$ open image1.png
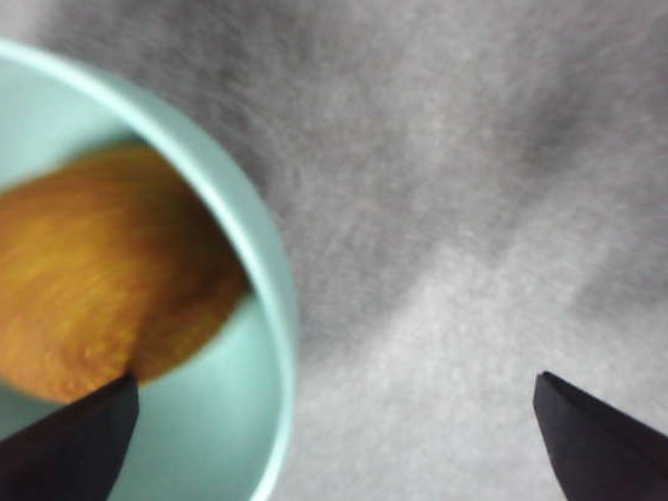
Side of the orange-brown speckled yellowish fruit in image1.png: left.
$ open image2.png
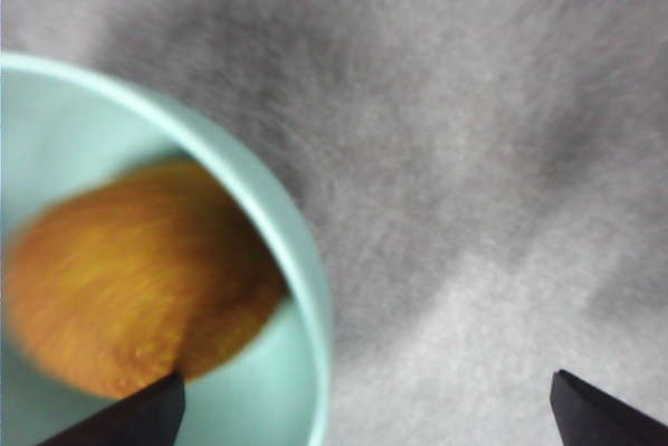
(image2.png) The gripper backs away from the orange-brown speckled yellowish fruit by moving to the right.
